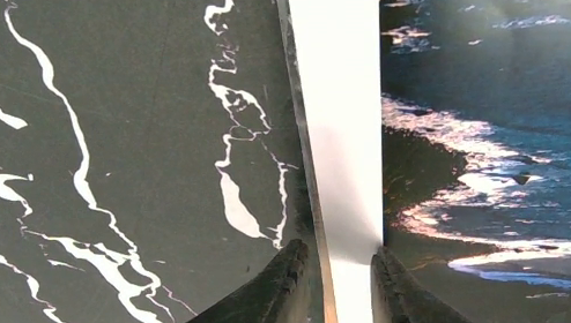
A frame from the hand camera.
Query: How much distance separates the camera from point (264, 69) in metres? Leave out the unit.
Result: 0.114
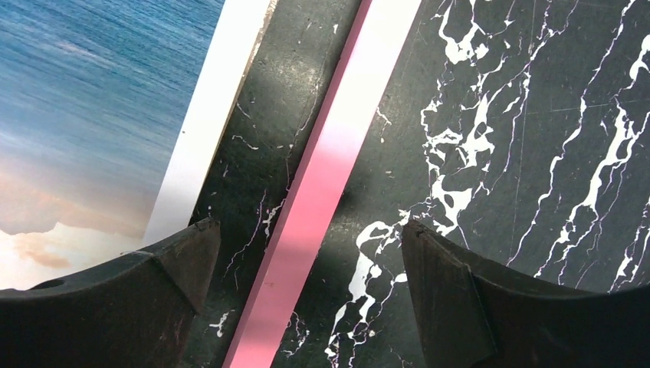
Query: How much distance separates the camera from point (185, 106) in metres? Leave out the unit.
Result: 0.148
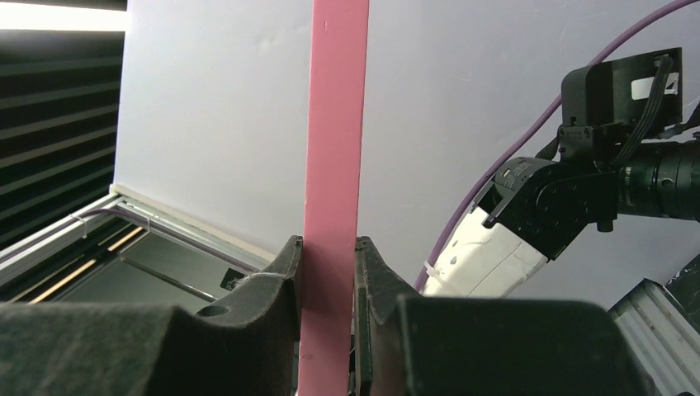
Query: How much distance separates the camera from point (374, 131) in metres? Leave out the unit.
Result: 0.556
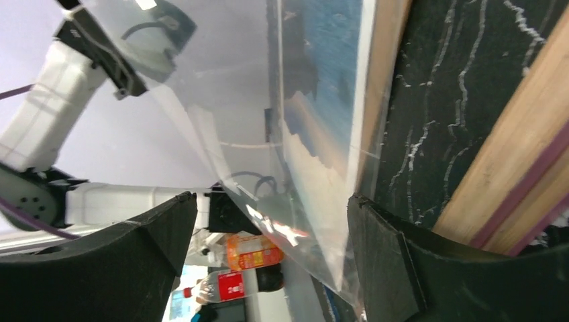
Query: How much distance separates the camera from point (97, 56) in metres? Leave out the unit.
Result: 0.332
